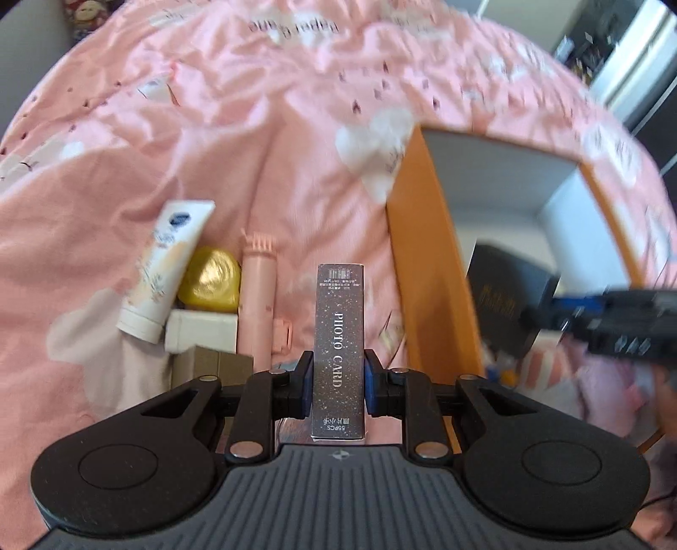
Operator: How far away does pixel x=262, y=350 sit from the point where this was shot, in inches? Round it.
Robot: about 9 in
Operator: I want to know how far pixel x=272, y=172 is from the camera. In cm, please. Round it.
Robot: about 30 cm
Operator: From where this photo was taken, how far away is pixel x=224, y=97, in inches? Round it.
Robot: about 13 in
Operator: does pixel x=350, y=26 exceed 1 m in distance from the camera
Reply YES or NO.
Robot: NO
